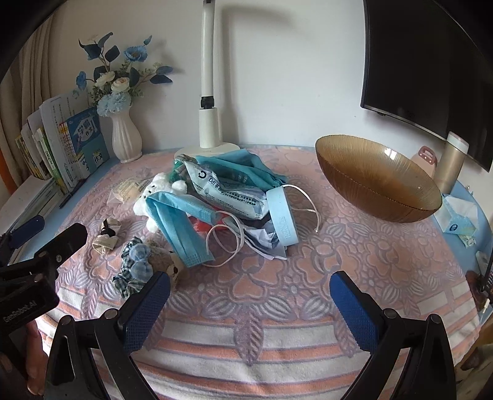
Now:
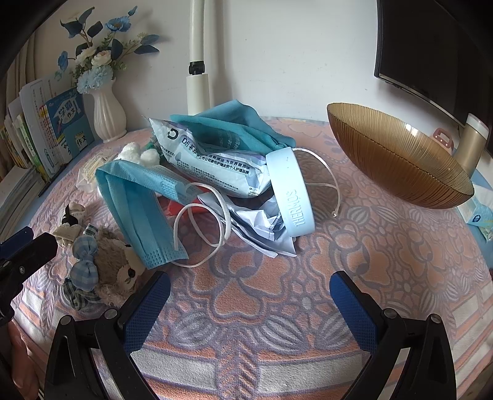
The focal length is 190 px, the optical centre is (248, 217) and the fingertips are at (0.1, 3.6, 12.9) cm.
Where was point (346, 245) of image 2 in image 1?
[323, 252]
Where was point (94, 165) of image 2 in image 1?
[129, 188]
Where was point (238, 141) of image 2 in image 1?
[246, 177]
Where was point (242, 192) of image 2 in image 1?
[250, 217]
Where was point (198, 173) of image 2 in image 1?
[221, 203]
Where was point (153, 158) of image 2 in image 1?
[183, 187]
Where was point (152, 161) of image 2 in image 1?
[181, 190]
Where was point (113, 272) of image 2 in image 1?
[164, 269]
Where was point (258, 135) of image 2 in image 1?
[261, 174]
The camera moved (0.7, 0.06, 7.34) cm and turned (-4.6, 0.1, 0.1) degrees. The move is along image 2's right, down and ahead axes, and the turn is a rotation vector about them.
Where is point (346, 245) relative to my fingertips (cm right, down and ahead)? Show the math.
Same point in image 1: (323, 252)
Lens distortion: too large to triangulate
Depth ≈ 15.2 cm
Right of the camera ≈ 8.7 cm
Down from the camera ≈ 2.4 cm
Offset = (right, down, depth) - fingertips = (8.7, 2.4, 15.2) - (0.1, 3.6, 12.9) = (8.6, -1.2, 2.3) cm
Between the fingers? no
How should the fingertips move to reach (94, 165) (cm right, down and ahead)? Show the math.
Same point in image 1: (129, 188)
Lens distortion: too large to triangulate
Depth ≈ 17.7 cm
Right of the camera ≈ -19.7 cm
Down from the camera ≈ -6.7 cm
Offset = (right, down, depth) - fingertips = (-19.7, -6.7, 17.7) - (0.1, 3.6, 12.9) = (-19.8, -10.3, 4.8) cm
Between the fingers? no
